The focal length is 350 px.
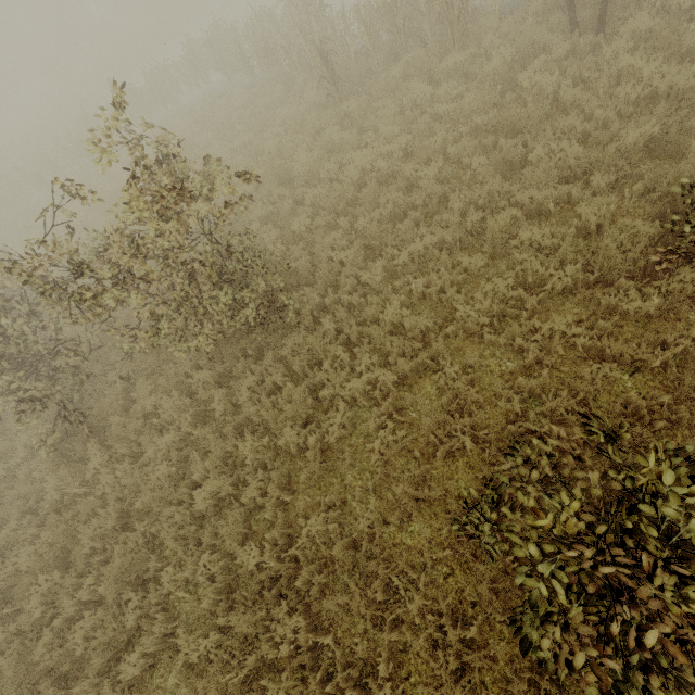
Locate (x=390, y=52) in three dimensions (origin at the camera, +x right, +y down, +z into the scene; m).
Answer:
(1.38, -9.45, 11.14)

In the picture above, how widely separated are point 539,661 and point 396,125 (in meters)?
10.3

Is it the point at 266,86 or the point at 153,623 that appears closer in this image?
the point at 153,623

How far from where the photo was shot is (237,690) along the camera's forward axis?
4.39 metres

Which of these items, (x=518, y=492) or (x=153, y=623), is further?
(x=153, y=623)

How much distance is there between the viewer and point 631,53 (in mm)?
7012

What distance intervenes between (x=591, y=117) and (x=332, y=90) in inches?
303

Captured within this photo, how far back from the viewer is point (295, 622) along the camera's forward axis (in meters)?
4.36

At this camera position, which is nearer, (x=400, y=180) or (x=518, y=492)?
(x=518, y=492)

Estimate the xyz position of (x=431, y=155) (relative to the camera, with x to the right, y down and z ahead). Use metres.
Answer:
(1.82, -4.15, 7.52)

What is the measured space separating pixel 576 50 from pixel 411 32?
17.8ft

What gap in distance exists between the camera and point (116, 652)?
214 inches

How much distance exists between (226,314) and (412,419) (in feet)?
11.7

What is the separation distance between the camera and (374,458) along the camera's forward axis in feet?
15.7

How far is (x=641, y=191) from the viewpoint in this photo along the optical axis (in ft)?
18.3

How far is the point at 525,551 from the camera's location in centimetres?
234

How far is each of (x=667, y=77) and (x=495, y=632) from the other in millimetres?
8808

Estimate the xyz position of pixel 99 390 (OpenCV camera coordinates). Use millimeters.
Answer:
(-6036, 1043, 8453)

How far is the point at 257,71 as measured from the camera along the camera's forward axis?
1678 cm

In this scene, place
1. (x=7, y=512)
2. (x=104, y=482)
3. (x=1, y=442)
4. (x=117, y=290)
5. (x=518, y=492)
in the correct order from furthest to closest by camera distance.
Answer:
(x=1, y=442), (x=7, y=512), (x=104, y=482), (x=117, y=290), (x=518, y=492)

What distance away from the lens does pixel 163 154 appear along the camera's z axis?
15.3 feet

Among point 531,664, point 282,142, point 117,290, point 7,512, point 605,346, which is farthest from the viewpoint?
point 282,142

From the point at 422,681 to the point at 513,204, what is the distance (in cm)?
726
